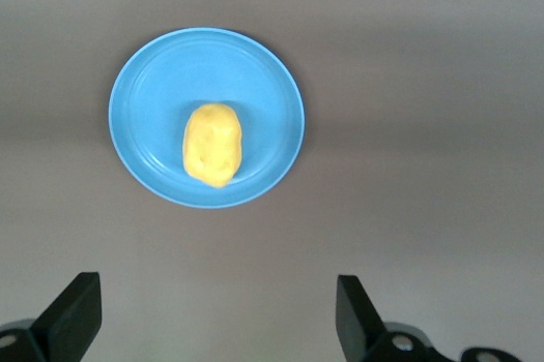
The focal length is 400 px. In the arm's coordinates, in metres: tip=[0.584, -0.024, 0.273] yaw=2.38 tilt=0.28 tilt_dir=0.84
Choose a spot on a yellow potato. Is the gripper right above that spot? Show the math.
Yellow potato: at (212, 132)
Going straight down, the gripper lands at: (232, 93)
Offset right in the image ≈ -0.020 m
Offset up in the image ≈ -0.027 m
Image right, in the arm's axes = (cos(yaw), sin(yaw)) = (cos(2.38), sin(2.38)) = (-0.724, 0.690)
Image up, in the arm's axes = (-sin(yaw), cos(yaw)) = (-0.690, -0.724)
Move = offset right · image right + offset up · image up = -0.020 · (-0.724, 0.690) + (-0.027) · (-0.690, -0.724) = (0.033, 0.006) m
Target = tip + move = (0.584, -0.024) + (0.033, 0.006) = (0.617, -0.018) m
Distance to move = √(0.033² + 0.006²) = 0.034 m
Lined up (within 0.02 m)? 0.034 ≥ 0.02, so no
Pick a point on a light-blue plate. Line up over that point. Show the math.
Light-blue plate: at (190, 68)
Going straight down, the gripper lands at: (232, 93)
Offset right in the image ≈ -0.042 m
Offset up in the image ≈ 0.026 m
Image right, in the arm's axes = (cos(yaw), sin(yaw)) = (cos(2.38), sin(2.38)) = (-0.724, 0.690)
Image up, in the arm's axes = (-sin(yaw), cos(yaw)) = (-0.690, -0.724)
Move = offset right · image right + offset up · image up = -0.042 · (-0.724, 0.690) + 0.026 · (-0.690, -0.724) = (0.012, -0.048) m
Target = tip + move = (0.584, -0.024) + (0.012, -0.048) = (0.596, -0.072) m
Distance to move = √(0.012² + (-0.048)²) = 0.049 m
Lined up before moving (within 0.02 m)? 0.049 ≥ 0.02, so no
